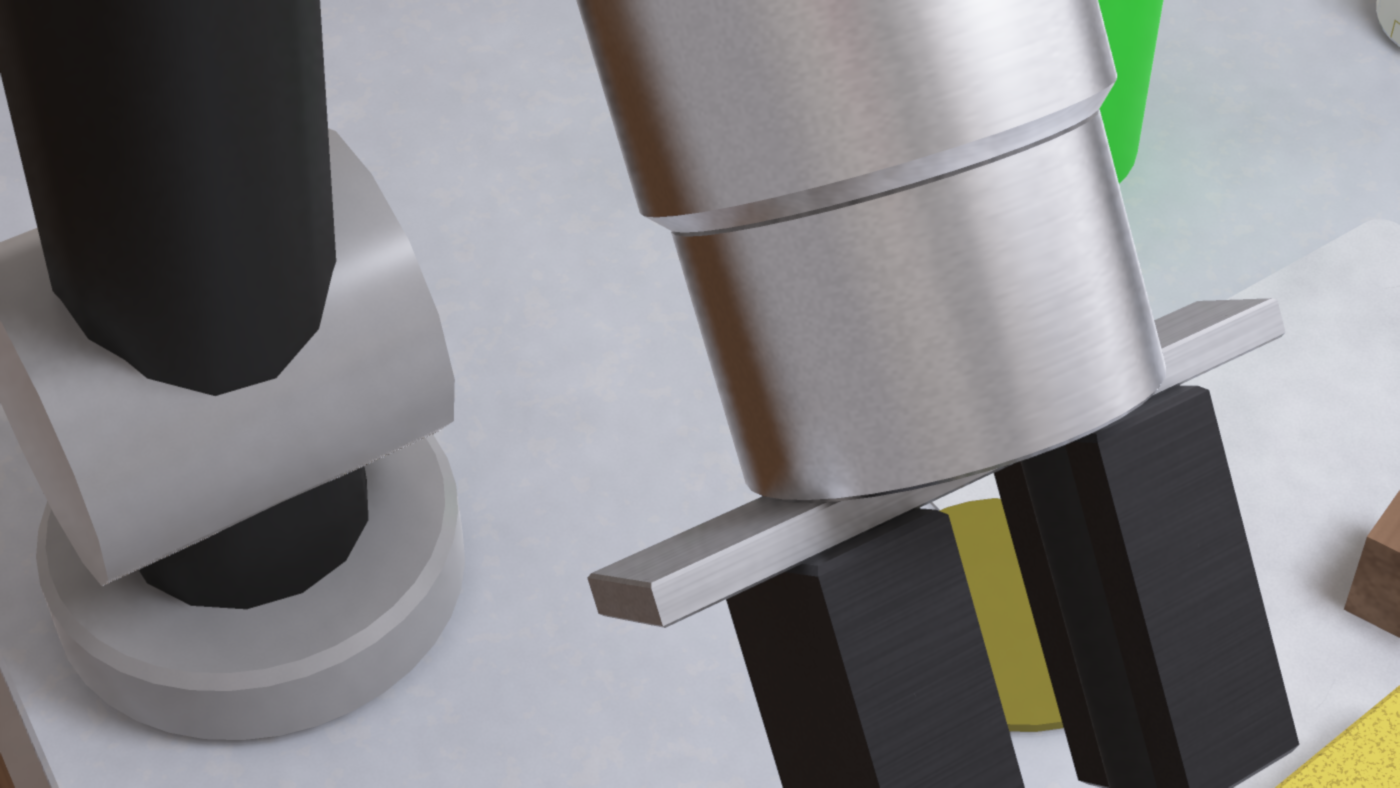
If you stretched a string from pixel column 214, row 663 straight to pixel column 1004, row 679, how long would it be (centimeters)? roughly 25.6 centimeters
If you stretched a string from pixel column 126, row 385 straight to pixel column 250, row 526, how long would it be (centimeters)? roughly 8.1 centimeters
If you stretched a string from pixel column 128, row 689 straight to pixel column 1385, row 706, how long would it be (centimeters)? roughly 39.7 centimeters
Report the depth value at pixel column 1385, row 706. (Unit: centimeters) 70.1 centimeters or so.
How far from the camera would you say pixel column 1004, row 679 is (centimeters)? The depth is 74.5 centimeters.
